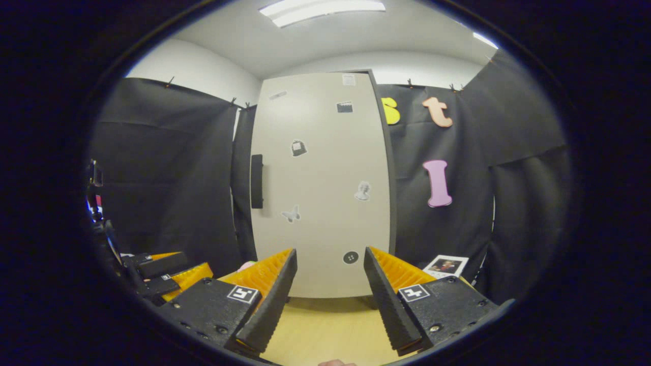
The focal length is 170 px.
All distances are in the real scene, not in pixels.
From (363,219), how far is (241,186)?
1.008 metres

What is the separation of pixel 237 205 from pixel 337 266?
0.993m

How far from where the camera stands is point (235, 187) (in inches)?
43.01

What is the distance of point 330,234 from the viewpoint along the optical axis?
379 millimetres

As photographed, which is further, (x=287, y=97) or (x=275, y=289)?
(x=287, y=97)

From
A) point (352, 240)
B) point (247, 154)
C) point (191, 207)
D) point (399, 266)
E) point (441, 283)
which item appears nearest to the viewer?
point (441, 283)

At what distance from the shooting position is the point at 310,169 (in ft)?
1.313

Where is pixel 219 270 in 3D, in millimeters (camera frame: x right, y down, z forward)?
(-748, 666, 816)

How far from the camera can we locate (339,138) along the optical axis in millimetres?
397

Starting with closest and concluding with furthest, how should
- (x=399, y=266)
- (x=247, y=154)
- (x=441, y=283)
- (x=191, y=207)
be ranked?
1. (x=441, y=283)
2. (x=399, y=266)
3. (x=191, y=207)
4. (x=247, y=154)

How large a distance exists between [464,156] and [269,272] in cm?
112.6

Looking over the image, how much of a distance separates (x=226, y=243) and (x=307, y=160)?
100.8cm

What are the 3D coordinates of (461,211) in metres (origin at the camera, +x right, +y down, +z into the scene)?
(0.800, 0.165, 0.721)

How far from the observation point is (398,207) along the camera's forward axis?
0.858 metres

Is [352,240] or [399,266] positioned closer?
[399,266]

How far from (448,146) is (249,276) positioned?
43.44 inches

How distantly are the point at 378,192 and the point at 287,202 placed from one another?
224 mm

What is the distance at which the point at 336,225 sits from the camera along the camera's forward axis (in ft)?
1.243

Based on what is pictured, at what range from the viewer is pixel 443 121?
2.581 feet

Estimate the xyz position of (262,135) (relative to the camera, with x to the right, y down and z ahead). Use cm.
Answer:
(-18.6, -16.9, 42.8)

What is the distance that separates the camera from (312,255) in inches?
14.92

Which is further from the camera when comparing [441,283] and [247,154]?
[247,154]

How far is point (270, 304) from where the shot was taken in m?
0.064
